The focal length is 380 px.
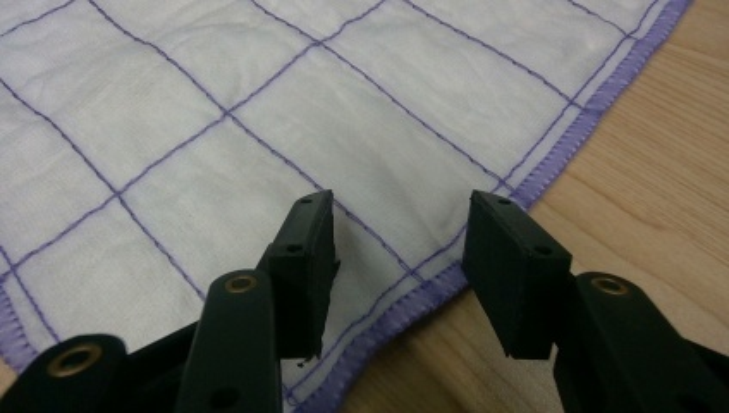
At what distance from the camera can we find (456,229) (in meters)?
0.116

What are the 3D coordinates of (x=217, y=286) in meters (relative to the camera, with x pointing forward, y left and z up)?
(0.066, 0.026, -0.014)

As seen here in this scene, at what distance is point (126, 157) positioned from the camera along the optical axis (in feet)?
0.419

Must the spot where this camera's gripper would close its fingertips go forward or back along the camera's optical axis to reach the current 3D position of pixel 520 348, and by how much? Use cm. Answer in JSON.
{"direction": "back", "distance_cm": 4.0}

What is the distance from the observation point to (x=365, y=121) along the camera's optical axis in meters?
0.134

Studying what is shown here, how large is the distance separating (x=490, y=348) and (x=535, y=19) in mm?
135

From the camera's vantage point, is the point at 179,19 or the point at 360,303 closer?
the point at 360,303

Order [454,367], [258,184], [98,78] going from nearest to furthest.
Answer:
1. [454,367]
2. [258,184]
3. [98,78]

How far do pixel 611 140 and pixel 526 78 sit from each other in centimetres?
3.8

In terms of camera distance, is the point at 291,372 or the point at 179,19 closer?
the point at 291,372

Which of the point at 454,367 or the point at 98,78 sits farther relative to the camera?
the point at 98,78

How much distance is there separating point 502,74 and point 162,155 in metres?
0.128

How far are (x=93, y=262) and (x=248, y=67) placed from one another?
8.6cm

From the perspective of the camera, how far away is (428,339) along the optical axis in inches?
4.03

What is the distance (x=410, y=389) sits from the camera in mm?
97

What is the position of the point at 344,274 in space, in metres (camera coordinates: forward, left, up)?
(0.110, 0.006, -0.020)

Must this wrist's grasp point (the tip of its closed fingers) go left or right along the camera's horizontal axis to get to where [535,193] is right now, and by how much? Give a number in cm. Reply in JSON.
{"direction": "right", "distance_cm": 4.7}

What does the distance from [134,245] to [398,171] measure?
0.281ft

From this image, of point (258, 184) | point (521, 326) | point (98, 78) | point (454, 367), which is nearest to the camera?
point (521, 326)

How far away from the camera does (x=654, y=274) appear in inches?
4.32

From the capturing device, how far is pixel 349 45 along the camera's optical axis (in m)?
0.150

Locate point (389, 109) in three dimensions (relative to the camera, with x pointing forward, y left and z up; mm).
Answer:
(136, -9, 35)

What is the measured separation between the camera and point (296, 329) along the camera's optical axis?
7.2 cm

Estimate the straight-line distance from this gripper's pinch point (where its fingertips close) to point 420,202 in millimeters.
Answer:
14

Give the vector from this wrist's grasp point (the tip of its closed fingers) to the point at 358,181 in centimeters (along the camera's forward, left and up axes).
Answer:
(1.1, 1.1, 1.5)

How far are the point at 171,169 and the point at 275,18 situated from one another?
0.261ft

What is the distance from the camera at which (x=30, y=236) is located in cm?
11.6
